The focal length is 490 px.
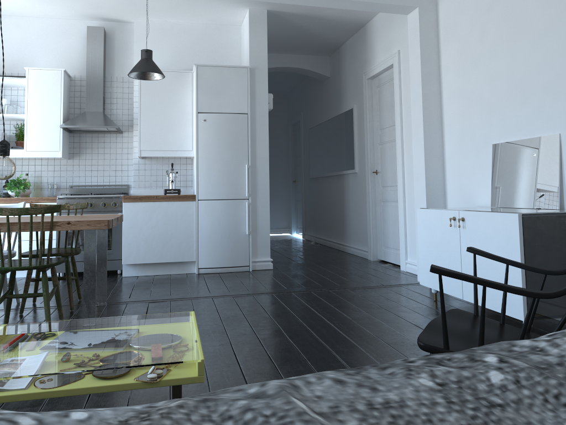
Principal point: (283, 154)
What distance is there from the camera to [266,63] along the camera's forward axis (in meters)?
5.86

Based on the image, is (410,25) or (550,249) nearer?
(410,25)

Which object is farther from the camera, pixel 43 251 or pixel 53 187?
pixel 53 187

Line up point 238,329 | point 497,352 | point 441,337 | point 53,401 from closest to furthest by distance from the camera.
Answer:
point 497,352, point 441,337, point 53,401, point 238,329

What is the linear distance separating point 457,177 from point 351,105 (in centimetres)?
282

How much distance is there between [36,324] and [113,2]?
353cm

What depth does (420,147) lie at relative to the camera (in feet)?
15.3

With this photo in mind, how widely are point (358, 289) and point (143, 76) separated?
3.17m

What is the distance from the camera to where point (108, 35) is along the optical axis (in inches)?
245

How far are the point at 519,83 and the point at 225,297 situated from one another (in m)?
2.88

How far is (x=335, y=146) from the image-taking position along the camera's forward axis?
763cm

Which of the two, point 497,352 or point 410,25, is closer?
point 497,352

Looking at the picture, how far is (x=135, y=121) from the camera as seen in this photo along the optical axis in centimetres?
607

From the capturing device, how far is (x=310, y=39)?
23.3 feet

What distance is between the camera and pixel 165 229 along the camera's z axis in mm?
5370

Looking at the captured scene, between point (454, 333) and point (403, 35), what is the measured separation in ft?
14.2

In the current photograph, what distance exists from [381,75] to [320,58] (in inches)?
78.7

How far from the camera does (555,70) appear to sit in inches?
130

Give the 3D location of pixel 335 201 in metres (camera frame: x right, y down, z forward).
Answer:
(0.83, 0.74, 7.66)

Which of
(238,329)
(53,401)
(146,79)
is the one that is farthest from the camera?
(146,79)

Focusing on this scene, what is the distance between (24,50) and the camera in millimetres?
5979

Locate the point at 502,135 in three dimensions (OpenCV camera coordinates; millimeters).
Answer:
(1720, -150, 3819)

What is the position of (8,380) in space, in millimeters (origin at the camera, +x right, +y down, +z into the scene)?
(-766, 629, 1356)
